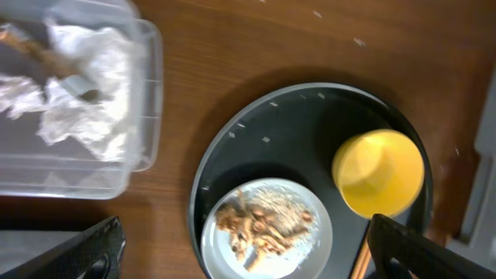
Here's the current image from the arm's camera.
- Would the gripper have to move left or right to meet the round black serving tray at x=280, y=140?
- Should be right.
- fingertips to the round black serving tray, forward component along the approach axis only? No need to be exact.
- About 10 inches.
